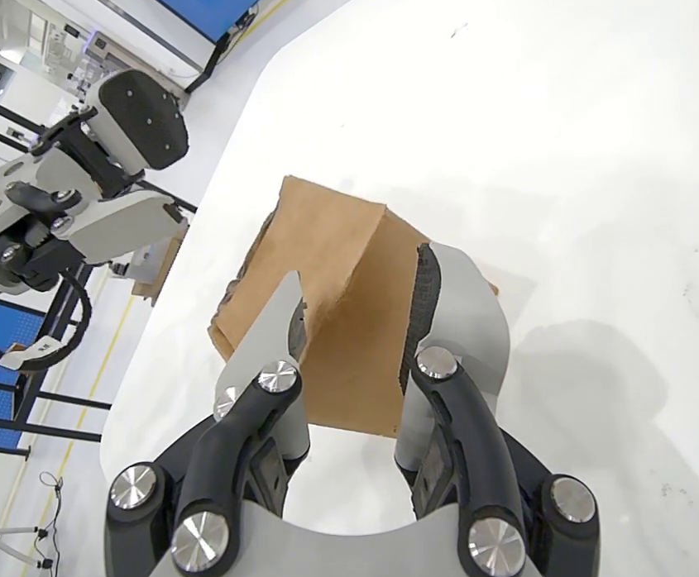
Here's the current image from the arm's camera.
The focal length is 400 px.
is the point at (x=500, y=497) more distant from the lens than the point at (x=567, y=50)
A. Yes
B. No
B

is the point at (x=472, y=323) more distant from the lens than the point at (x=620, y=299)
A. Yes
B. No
B

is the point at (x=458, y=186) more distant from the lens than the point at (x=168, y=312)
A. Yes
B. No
B

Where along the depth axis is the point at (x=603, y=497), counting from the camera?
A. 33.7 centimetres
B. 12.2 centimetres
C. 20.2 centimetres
B

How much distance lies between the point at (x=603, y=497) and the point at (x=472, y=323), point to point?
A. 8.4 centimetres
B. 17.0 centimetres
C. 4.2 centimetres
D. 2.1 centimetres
A

